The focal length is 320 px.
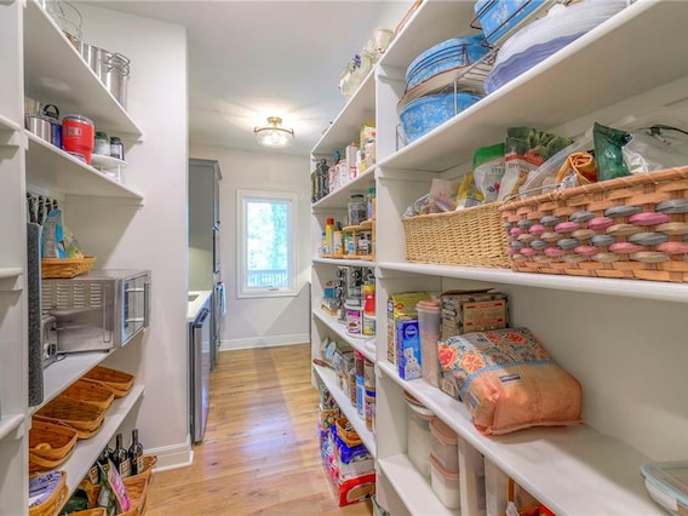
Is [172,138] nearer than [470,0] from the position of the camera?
No

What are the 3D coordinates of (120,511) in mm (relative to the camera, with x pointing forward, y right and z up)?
(1376, -919, -1050)

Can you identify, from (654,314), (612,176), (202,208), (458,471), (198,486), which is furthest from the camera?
(202,208)

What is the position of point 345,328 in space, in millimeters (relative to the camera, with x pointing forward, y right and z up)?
(1781, 15, -393)

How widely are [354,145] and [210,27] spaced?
3.90ft

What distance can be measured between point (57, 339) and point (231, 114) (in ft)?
8.10

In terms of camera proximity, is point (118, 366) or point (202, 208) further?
point (202, 208)

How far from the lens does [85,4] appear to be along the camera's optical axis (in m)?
1.84

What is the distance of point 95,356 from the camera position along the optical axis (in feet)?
4.49

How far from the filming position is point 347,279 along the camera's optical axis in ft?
6.70

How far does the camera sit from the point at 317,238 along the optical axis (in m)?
2.45

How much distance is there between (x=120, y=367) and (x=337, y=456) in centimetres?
132

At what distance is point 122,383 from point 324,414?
112cm

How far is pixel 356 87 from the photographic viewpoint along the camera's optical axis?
1573 millimetres

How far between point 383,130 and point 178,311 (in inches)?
62.5

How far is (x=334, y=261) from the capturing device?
177 centimetres

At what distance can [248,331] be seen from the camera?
420 centimetres

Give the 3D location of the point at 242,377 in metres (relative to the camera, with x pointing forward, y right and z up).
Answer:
(3.22, -0.99, -1.18)

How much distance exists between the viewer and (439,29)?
101 centimetres

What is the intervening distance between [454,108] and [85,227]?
2.01 meters

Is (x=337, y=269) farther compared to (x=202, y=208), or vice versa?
(x=202, y=208)

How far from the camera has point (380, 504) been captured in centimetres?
124

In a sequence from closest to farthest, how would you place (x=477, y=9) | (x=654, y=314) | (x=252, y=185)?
(x=654, y=314) < (x=477, y=9) < (x=252, y=185)
